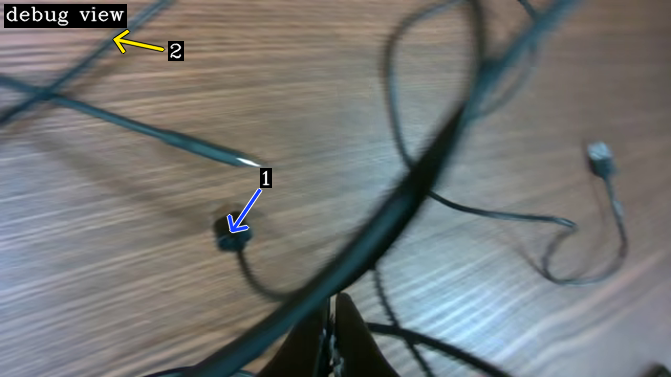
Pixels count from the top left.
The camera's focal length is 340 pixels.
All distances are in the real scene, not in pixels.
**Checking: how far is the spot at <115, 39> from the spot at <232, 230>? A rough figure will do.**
approx. 98mm

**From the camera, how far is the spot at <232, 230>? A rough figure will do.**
approx. 166mm

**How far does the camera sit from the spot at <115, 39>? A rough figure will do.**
approx. 145mm

